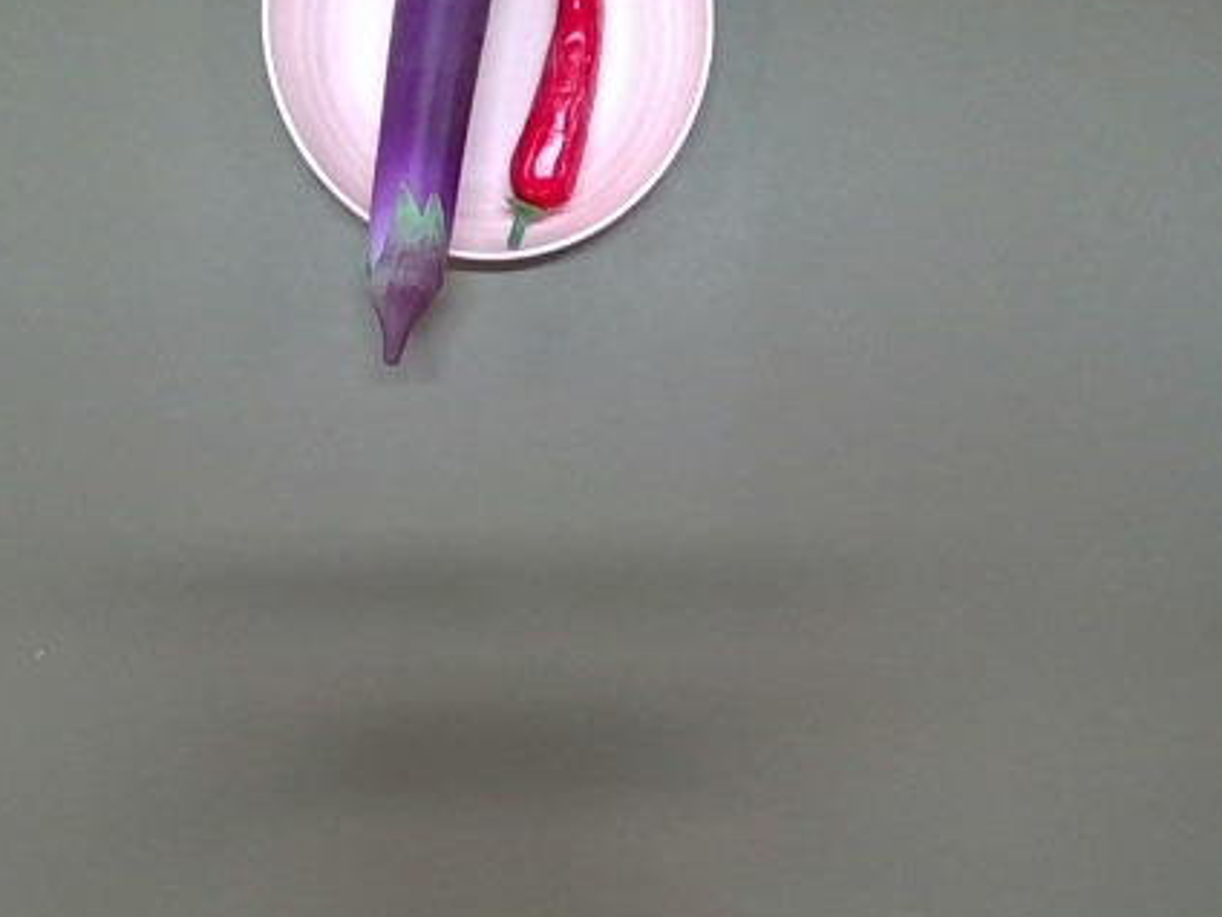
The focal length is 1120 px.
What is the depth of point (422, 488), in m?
0.546
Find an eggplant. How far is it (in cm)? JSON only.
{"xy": [430, 122], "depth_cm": 46.4}
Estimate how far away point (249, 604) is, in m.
0.556
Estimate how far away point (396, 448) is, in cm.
54.2
